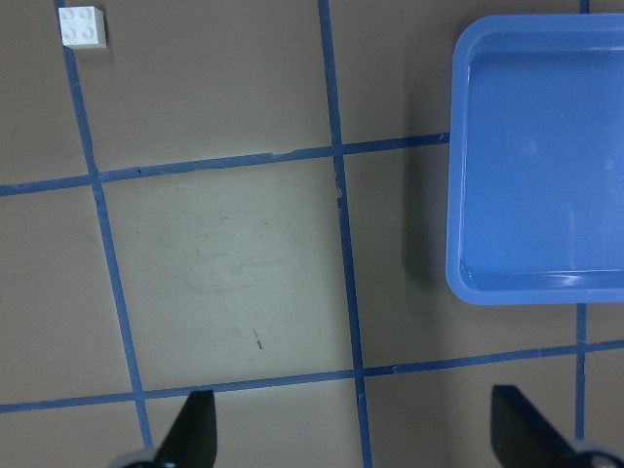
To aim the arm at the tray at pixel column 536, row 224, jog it 8.3 inches right and 1.4 inches up.
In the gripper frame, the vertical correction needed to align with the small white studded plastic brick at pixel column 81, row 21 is 8.6 inches up.
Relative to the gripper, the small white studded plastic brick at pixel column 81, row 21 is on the left.
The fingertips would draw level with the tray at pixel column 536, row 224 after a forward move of 12.0 inches.
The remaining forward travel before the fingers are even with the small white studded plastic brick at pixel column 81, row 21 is 10.5 inches.
